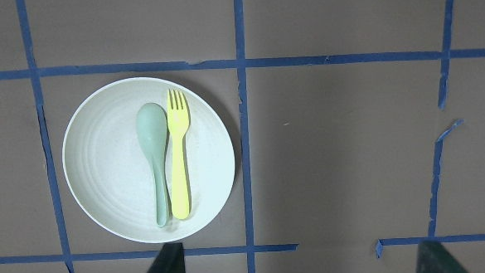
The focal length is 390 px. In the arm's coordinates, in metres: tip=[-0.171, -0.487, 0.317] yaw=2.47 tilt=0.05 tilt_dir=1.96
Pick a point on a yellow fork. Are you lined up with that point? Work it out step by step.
Yellow fork: pixel (178, 159)
Where the gripper would land: (275, 128)
Gap right in the image ≈ -0.116 m
Gap up in the image ≈ -0.034 m
Image right, in the arm's axes = (cos(yaw), sin(yaw)) = (cos(2.47), sin(2.47)) = (-0.783, 0.622)
Image up, in the arm's axes = (-sin(yaw), cos(yaw)) = (-0.622, -0.783)
Move = gap right * image right + gap up * image up = -0.116 * (-0.783, 0.622) + (-0.034) * (-0.622, -0.783) = (0.112, -0.046) m
Goal = tip + move = (-0.171, -0.487) + (0.112, -0.046) = (-0.059, -0.533) m
Length of the move = sqrt(0.112^2 + (-0.046)^2) = 0.121 m
Lined up (within 0.02 m)? 0.121 >= 0.02, so no
